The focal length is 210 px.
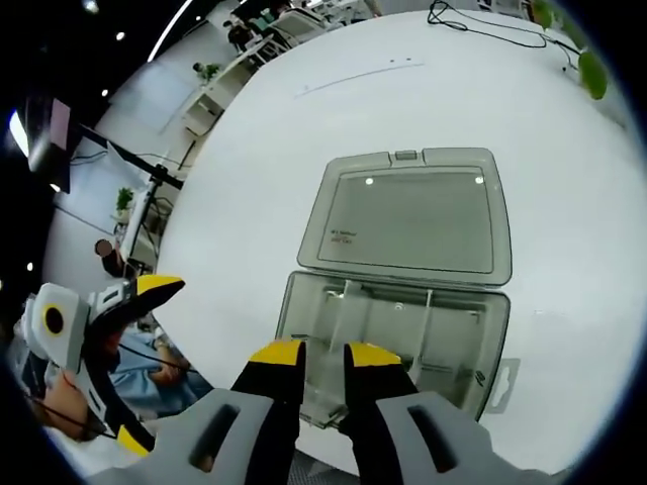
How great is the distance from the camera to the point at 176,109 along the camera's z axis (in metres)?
3.197

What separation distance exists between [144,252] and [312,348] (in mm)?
2706

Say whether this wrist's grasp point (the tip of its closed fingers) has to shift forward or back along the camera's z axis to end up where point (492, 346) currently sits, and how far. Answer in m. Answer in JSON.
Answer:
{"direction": "back", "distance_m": 0.023}

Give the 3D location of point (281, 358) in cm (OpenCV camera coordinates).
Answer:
(-1.9, 5.1, 8.7)

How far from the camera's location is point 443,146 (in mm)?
183

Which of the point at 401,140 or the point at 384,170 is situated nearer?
the point at 384,170

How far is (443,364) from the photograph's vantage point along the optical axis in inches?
4.98

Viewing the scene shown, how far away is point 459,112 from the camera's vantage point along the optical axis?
0.595 ft

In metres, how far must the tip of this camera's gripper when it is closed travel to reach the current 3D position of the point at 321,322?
0.067

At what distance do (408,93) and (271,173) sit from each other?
245mm

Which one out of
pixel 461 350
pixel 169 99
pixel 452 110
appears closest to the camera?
pixel 461 350

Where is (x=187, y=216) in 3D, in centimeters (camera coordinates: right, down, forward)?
(-35.1, -7.9, 46.7)

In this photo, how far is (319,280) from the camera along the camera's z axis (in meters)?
0.189

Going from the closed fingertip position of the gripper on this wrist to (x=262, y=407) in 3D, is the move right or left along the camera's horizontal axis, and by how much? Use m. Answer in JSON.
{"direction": "left", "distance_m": 0.024}

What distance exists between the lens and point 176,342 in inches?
13.07

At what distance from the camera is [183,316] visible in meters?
0.336

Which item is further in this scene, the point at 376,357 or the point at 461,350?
the point at 461,350

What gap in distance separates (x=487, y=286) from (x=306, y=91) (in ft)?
1.551

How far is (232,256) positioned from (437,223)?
27.3cm

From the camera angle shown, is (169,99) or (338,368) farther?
(169,99)

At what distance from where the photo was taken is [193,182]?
0.538 m

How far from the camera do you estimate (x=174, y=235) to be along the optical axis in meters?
0.488

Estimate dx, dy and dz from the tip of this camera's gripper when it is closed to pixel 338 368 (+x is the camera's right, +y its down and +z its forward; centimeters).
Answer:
(0.9, 4.7, 4.4)

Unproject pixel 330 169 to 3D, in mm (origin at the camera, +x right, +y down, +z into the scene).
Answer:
(6, -80, 208)

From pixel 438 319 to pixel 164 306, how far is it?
560 mm

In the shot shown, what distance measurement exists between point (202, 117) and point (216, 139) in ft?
14.438

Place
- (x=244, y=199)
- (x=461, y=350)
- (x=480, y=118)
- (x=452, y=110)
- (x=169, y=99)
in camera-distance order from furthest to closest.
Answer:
1. (x=169, y=99)
2. (x=244, y=199)
3. (x=452, y=110)
4. (x=480, y=118)
5. (x=461, y=350)
